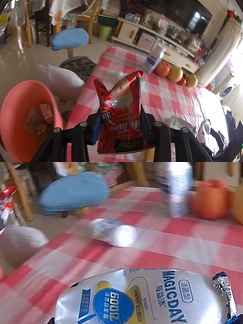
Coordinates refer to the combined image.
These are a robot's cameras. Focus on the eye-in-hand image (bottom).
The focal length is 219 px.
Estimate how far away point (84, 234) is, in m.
0.414
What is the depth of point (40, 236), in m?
0.435
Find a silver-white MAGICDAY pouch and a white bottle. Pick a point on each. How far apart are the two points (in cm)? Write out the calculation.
Silver-white MAGICDAY pouch: at (141, 315), depth ~ 10.5 cm
White bottle: at (175, 182), depth ~ 36.8 cm
Difference in the image plane ~ 17.0 cm
Depth difference = 36.8 - 10.5 = 26.3 cm
Straight-line distance = sqrt(difference in the image plane**2 + depth difference**2) = sqrt(17.0**2 + 26.3**2) = 31.3 cm
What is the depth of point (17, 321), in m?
0.257
